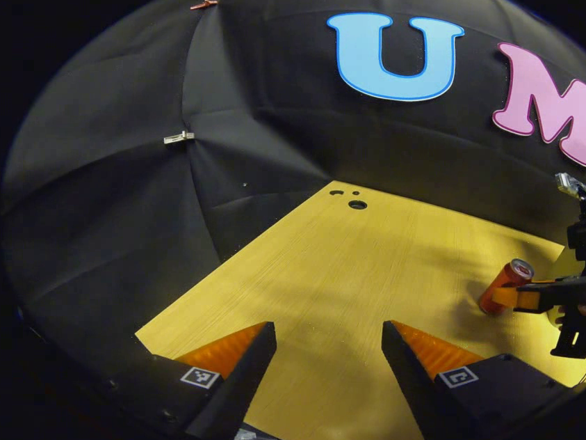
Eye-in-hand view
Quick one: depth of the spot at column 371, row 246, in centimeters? 45.9cm from the camera.
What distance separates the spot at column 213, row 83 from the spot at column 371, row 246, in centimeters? Best guess: 71.7cm.
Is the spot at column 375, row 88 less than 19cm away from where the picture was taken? No.
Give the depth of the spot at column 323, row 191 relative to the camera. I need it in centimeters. 73.9cm, roughly.
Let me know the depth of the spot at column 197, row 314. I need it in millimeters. 306mm or so.
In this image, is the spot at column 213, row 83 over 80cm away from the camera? No.
